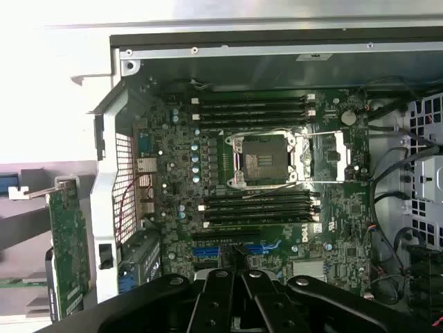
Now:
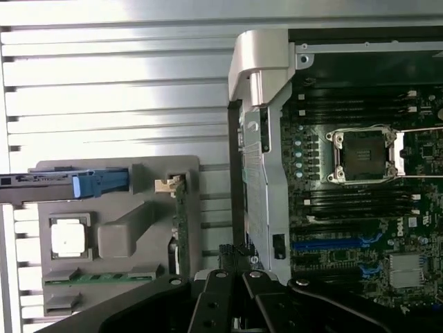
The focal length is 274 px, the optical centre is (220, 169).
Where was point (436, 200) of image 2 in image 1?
[342, 205]
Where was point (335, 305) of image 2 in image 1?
on the gripper
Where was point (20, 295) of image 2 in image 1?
out of view
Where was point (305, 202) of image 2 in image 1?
[199, 208]
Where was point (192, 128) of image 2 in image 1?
hidden
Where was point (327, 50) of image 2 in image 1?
[153, 56]
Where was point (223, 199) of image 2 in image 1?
hidden
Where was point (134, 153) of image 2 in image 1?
[37, 158]
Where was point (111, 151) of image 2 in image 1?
[13, 156]
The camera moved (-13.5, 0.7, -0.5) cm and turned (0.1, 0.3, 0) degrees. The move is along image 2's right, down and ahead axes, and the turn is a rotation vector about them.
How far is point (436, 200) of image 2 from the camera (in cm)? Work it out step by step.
Same point in image 1: (342, 205)
Lens distortion: small
Without the rotation = (342, 205) rotated by (-0.1, -0.3, 0) degrees = (340, 205)
Parallax in x = 340 − 436 = -96 px
Pixels from centre = 340 − 220 = 120 px
Depth = (focal length × move right − pixels from centre × move ahead) / parallax = (274 × (-13.5) − 120 × (-0.5)) / (-96) = (-3699 − (-60)) / (-96) = -3639 / (-96) = 37.9 cm
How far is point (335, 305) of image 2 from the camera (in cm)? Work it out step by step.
Same point in image 1: it moves with the camera, so can't triangulate
Depth ≈ 8.7 cm
